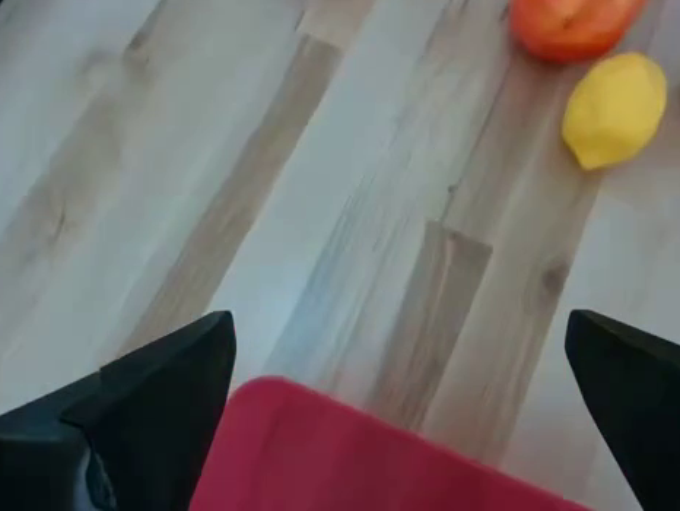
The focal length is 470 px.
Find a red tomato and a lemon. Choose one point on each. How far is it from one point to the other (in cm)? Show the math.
Red tomato: at (572, 19), depth ≈ 25.6 cm
Lemon: at (617, 101), depth ≈ 24.8 cm
Offset in the image plane ≈ 5.1 cm
Depth offset = 25.6 - 24.8 = 0.8 cm
Straight-line distance = sqrt(offset in the image plane^2 + depth offset^2) = sqrt(5.1^2 + 0.8^2) = 5.2 cm
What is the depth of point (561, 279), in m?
0.266
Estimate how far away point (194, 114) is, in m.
0.294
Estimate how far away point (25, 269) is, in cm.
26.9
